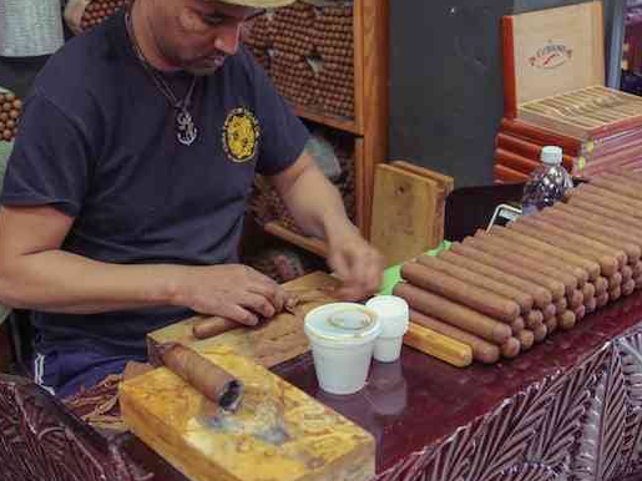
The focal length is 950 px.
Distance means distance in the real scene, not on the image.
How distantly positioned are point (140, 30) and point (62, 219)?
1.36ft

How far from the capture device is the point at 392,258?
133 inches

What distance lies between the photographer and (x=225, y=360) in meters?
1.30

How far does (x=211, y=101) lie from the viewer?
206 cm

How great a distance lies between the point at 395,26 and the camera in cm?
312

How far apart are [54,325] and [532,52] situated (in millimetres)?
1576

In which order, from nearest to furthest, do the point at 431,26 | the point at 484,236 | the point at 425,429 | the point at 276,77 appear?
the point at 425,429 → the point at 484,236 → the point at 431,26 → the point at 276,77

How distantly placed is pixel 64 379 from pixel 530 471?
1.08m

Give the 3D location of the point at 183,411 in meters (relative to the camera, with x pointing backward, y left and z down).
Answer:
(-1.18, 0.17, 0.21)

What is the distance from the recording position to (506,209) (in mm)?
2167

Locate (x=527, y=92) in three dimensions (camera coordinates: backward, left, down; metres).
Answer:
(-2.79, -0.61, -0.44)

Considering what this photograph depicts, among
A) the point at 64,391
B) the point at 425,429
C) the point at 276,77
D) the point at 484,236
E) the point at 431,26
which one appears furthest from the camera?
the point at 276,77

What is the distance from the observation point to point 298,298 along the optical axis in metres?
1.68

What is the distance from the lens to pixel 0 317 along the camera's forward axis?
6.69 feet

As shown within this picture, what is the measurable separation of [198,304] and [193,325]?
67 millimetres

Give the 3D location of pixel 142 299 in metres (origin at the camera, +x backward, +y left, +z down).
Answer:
(-1.84, 0.35, 0.12)

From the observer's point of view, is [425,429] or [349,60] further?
[349,60]

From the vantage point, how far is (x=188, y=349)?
1.29 meters

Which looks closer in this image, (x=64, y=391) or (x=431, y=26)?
(x=64, y=391)

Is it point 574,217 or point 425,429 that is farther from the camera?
point 574,217

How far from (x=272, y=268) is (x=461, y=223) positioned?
64.7 inches

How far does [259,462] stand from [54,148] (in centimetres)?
97

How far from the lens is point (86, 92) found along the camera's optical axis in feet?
6.13
